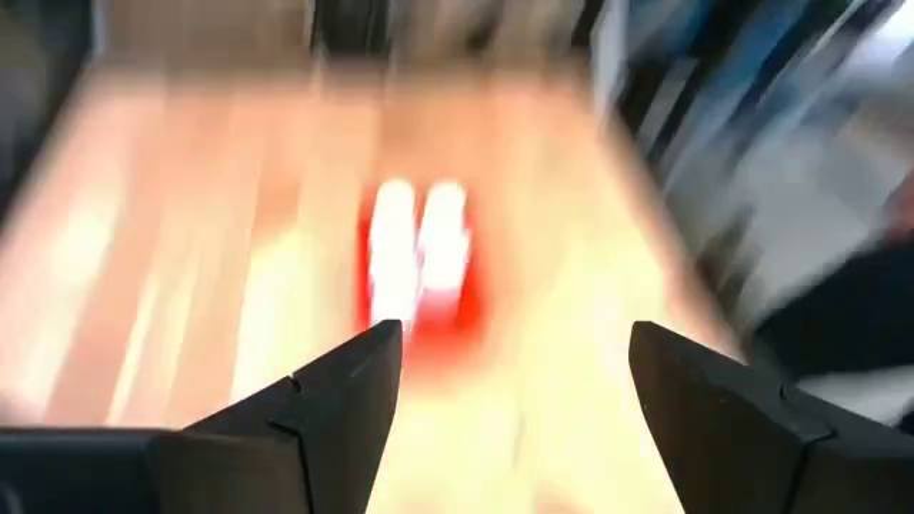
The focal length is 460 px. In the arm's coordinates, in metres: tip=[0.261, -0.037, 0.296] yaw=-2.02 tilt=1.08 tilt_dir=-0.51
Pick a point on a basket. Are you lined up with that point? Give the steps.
Basket: pixel (420, 271)
Going straight down, the gripper lands: below the image
Offset right in the image: about -0.022 m
Offset up in the image: about 0.235 m
Image right, in the arm's axes = (cos(yaw), sin(yaw)) = (cos(-2.02), sin(-2.02)) = (-0.434, -0.901)
Image up, in the arm's axes = (-sin(yaw), cos(yaw)) = (0.901, -0.434)
Move = offset right * image right + offset up * image up = -0.022 * (-0.434, -0.901) + 0.235 * (0.901, -0.434) = (0.221, -0.082) m
Goal = tip + move = (0.261, -0.037) + (0.221, -0.082) = (0.482, -0.119) m
Distance to move = sqrt(0.221^2 + (-0.082)^2) = 0.236 m
Lined up (within 0.02 m)? 0.236 >= 0.02, so no
